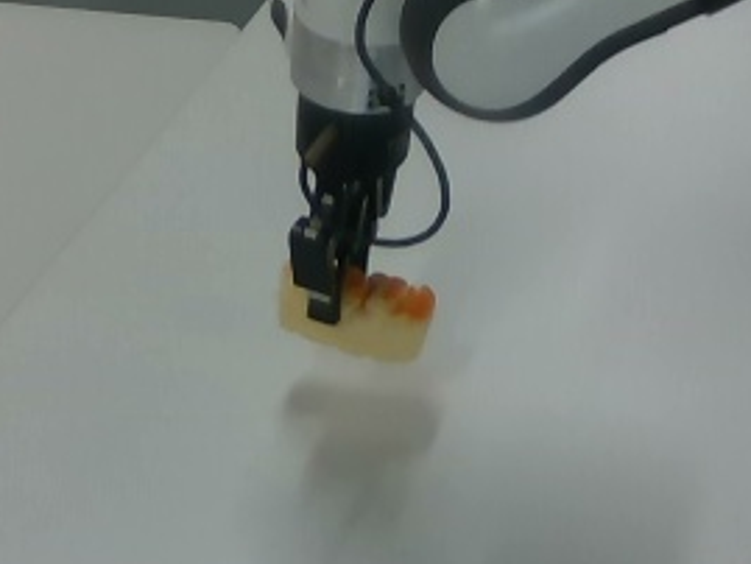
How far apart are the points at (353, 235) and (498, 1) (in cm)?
26.5
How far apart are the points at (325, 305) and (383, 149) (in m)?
0.130
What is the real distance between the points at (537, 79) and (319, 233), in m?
0.218
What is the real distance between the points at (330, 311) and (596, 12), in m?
0.341
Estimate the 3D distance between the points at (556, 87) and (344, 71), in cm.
15.5
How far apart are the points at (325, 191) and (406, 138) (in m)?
0.061
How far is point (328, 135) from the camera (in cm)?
106.7
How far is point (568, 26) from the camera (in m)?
0.882
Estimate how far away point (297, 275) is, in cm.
112.4
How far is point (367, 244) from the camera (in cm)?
118.7
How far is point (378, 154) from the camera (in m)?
1.073
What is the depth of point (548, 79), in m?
0.903
